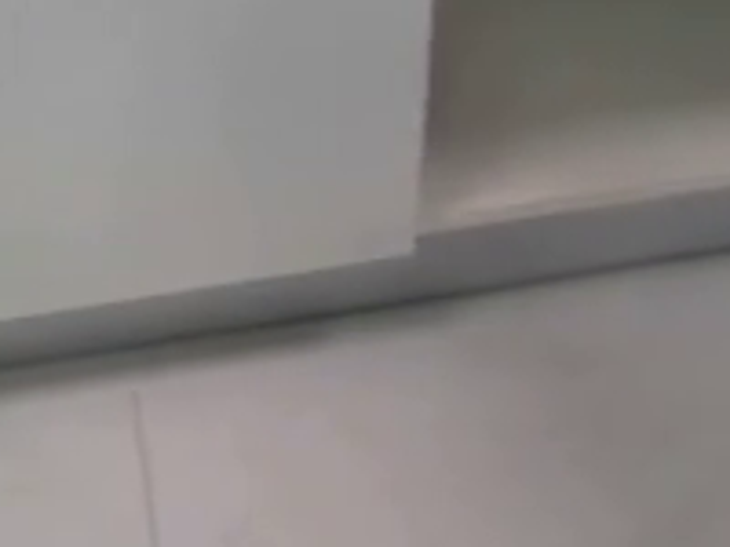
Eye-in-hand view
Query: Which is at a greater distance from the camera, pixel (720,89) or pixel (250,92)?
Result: pixel (720,89)
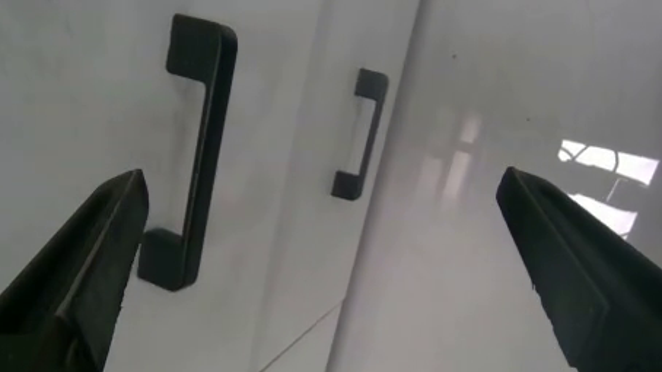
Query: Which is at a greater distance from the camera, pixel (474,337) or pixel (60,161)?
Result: pixel (474,337)
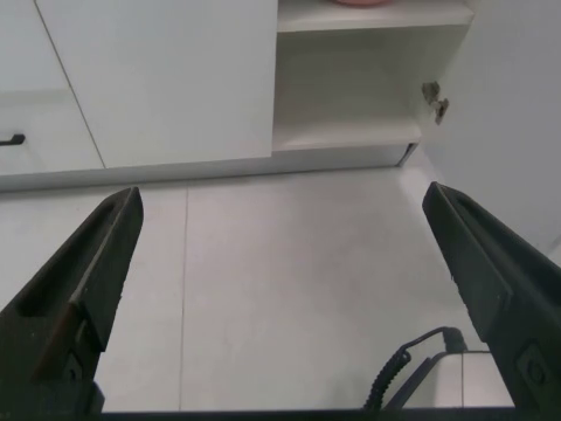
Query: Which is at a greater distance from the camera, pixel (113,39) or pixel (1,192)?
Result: pixel (1,192)
